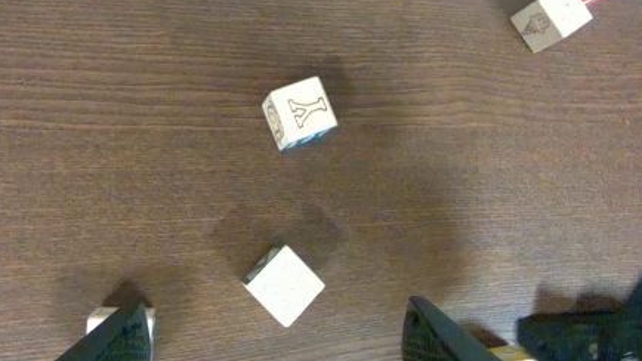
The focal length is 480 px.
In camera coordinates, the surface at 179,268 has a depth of 267 mm.
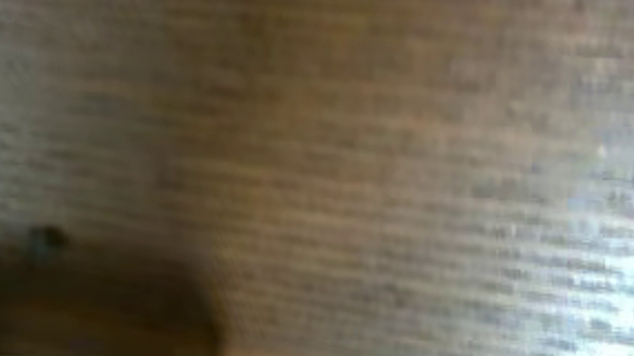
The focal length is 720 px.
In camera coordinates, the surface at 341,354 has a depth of 97 mm.
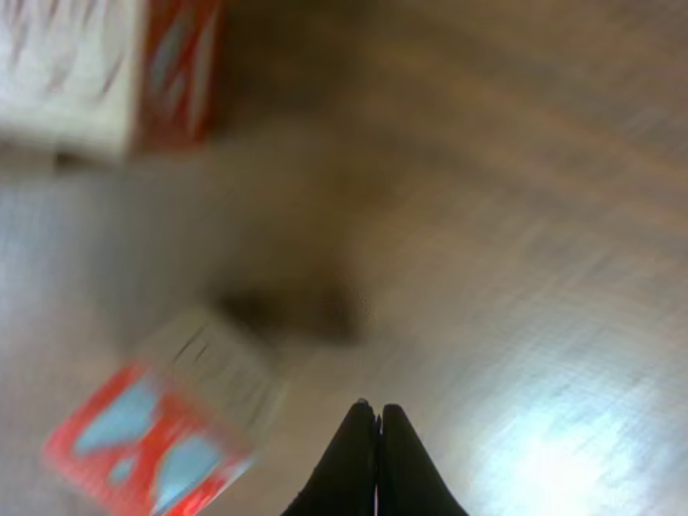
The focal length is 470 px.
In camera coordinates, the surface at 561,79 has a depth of 92 mm.
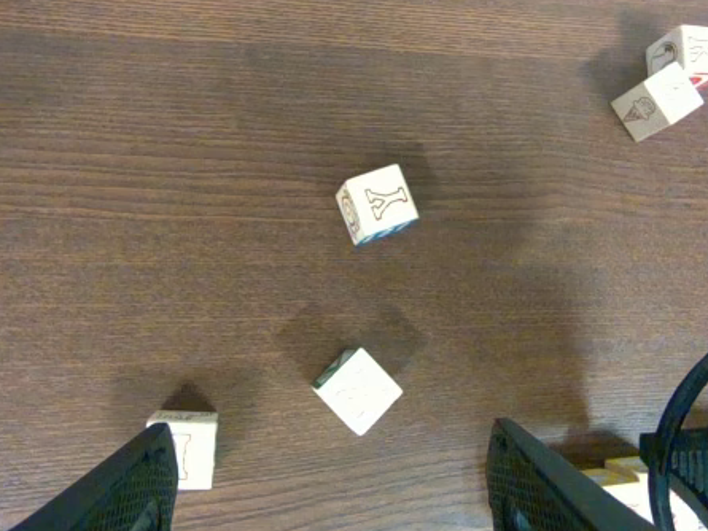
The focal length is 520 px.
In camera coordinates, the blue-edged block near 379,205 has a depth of 261 mm.
